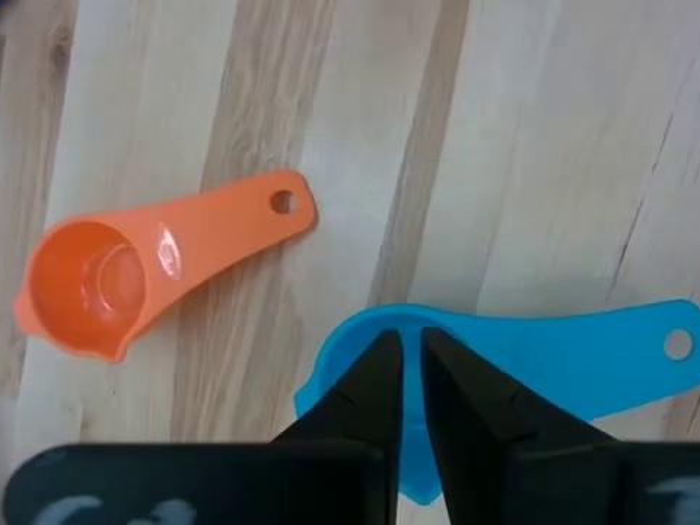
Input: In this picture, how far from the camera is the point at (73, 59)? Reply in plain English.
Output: Roughly 24.8 cm.
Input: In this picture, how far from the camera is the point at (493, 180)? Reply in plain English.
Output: Roughly 19.1 cm.
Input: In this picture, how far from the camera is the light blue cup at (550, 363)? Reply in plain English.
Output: Roughly 16.1 cm.
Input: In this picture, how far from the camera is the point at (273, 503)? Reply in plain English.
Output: Roughly 3.6 cm.
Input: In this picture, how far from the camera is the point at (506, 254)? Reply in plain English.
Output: Roughly 19.1 cm.
